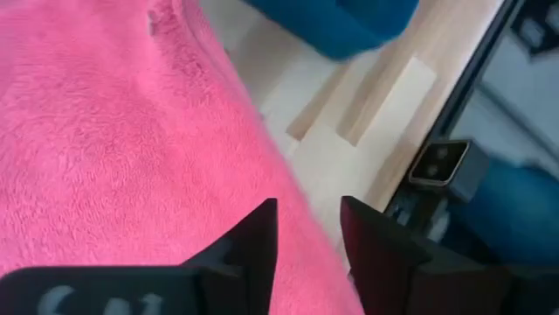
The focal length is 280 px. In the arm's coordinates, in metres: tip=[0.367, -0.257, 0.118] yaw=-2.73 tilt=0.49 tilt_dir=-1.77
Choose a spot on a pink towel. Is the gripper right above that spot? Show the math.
Pink towel: at (142, 162)
Where the gripper would land: (251, 191)
Offset right in the picture ≈ -0.080 m
Offset up in the picture ≈ 0.023 m
Picture right, in the arm's axes = (cos(yaw), sin(yaw)) = (cos(-2.73), sin(-2.73)) = (-0.916, -0.400)
Picture up, in the arm's axes = (-sin(yaw), cos(yaw)) = (0.400, -0.916)
Move = offset right * picture right + offset up * picture up = -0.080 * (-0.916, -0.400) + 0.023 * (0.400, -0.916) = (0.082, 0.011) m
Target = tip + move = (0.367, -0.257) + (0.082, 0.011) = (0.449, -0.246) m
Distance to move = sqrt(0.082^2 + 0.011^2) = 0.083 m
Lined up (within 0.02 m)? 0.083 >= 0.02, so no
